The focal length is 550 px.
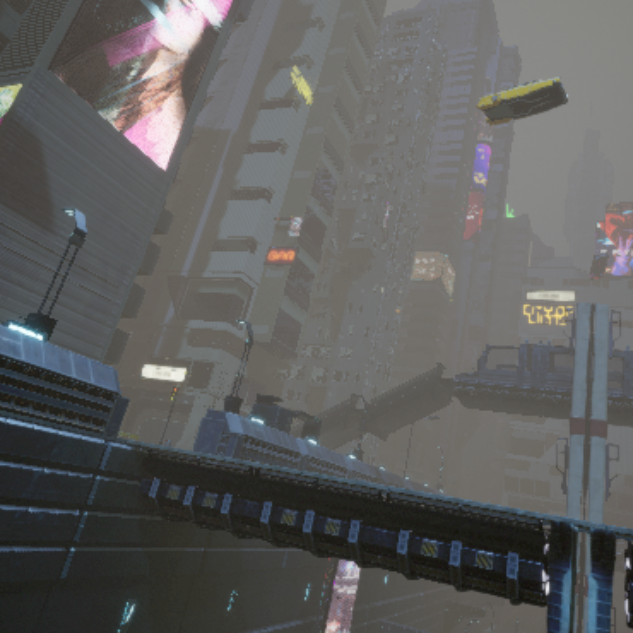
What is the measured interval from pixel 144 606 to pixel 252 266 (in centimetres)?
3937

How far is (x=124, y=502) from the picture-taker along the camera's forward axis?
57.7 feet

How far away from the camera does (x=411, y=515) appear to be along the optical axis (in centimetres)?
1371

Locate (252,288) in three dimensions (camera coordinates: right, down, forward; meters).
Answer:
(-6.09, -2.99, 56.21)

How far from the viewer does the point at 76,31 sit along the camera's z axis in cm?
4927

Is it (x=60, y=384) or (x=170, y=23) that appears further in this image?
(x=170, y=23)

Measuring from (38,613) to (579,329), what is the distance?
32.9 metres

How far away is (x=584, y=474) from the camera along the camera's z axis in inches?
1280

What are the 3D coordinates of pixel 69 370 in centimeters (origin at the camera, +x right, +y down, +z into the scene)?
(-676, 144, 1644)

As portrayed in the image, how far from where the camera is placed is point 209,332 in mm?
54182

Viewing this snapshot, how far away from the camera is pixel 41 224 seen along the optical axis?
2701cm

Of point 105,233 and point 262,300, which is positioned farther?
point 262,300

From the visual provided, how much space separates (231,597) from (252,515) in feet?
29.6

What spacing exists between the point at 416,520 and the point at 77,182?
23550 millimetres

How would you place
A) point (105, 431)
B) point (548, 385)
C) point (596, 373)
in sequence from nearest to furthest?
1. point (105, 431)
2. point (596, 373)
3. point (548, 385)

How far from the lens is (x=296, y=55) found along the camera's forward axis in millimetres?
63244

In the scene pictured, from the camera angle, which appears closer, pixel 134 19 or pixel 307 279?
pixel 134 19

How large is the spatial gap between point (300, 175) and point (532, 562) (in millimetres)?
52506

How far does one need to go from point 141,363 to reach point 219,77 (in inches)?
1430

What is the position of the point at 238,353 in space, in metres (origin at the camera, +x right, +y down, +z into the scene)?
(-7.37, 3.50, 56.35)

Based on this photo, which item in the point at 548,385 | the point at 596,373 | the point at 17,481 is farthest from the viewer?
the point at 548,385

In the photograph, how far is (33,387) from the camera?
612 inches

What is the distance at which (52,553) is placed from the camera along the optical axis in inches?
617
